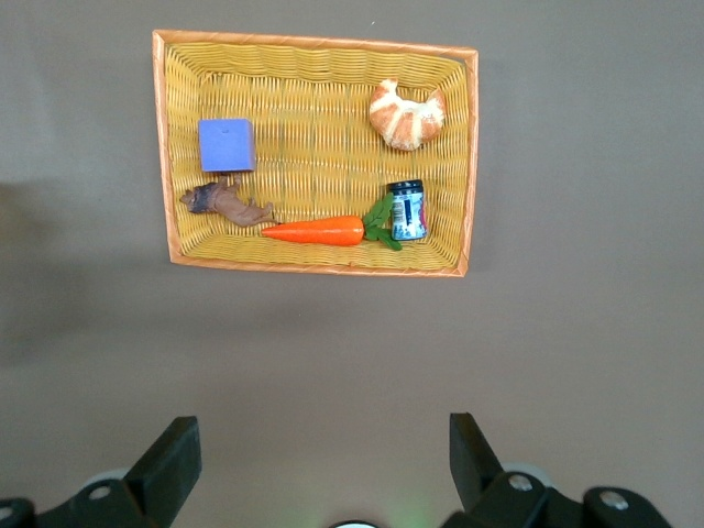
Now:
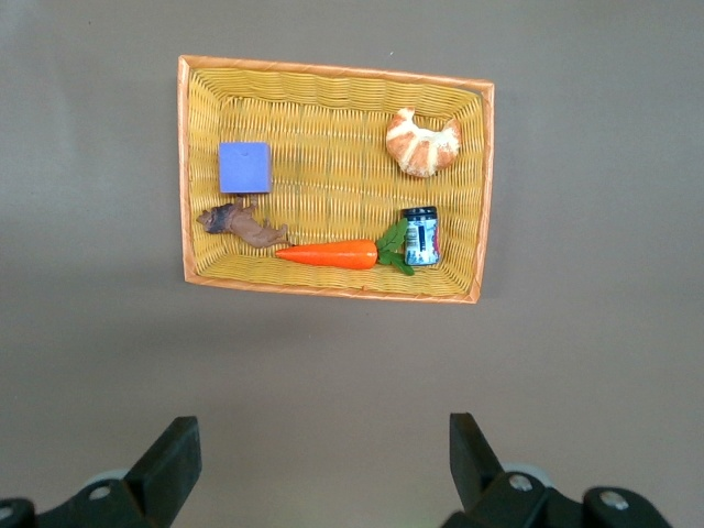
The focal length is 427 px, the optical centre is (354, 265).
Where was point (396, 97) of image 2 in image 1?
[378, 68]
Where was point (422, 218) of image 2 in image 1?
[408, 192]
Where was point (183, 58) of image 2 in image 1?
[157, 33]
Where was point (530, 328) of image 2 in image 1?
[520, 300]
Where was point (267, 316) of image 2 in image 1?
[256, 295]
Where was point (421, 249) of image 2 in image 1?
[408, 223]
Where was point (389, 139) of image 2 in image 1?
[373, 111]
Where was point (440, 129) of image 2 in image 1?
[424, 100]
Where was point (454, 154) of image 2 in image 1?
[439, 125]
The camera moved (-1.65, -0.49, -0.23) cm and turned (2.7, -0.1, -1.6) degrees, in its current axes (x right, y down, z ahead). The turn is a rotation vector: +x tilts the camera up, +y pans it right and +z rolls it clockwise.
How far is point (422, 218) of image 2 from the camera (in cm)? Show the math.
In image 1: (408, 192)
Lens distortion: small
Without the rotation = (408, 192) rotated by (-2.7, 0.1, 1.6) degrees = (410, 214)
Shift in x = 410 - 422 = -12 px
Pixels from centre = 410 - 354 = 56 px
Depth = (focal length * move right - pixels from centre * move ahead) / shift = (427 * (-1.65) - 56 * (-0.23)) / (-12) = (-704.55 - (-12.88)) / (-12) = -691.67 / (-12) = 57.6 cm
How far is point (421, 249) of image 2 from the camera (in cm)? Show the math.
In image 1: (408, 223)
Lens distortion: small
Without the rotation = (408, 223) rotated by (-2.7, 0.1, 1.6) degrees = (409, 245)
Shift in x = 409 - 421 = -12 px
Pixels from centre = 409 - 354 = 55 px
Depth = (focal length * move right - pixels from centre * move ahead) / shift = (427 * (-1.65) - 55 * (-0.23)) / (-12) = (-704.55 - (-12.65)) / (-12) = -691.9 / (-12) = 57.7 cm
